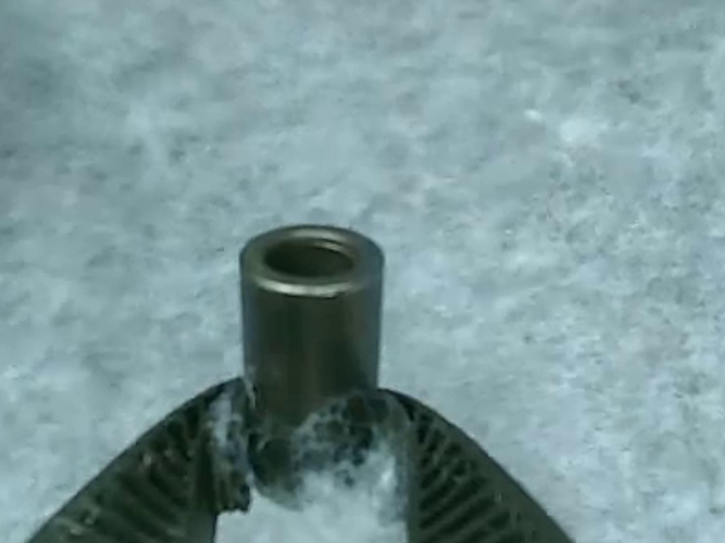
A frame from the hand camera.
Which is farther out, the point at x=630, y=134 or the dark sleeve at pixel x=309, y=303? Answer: The point at x=630, y=134, it's more distant.
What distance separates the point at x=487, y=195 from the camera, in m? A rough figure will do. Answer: Looks like 0.14 metres.
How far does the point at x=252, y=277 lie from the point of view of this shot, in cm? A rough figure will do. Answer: Somewhere near 10 centimetres.
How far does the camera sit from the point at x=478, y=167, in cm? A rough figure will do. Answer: Roughly 14 centimetres.
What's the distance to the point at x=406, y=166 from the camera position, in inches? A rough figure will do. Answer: Maybe 6 inches.
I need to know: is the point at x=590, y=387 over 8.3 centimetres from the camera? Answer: Yes
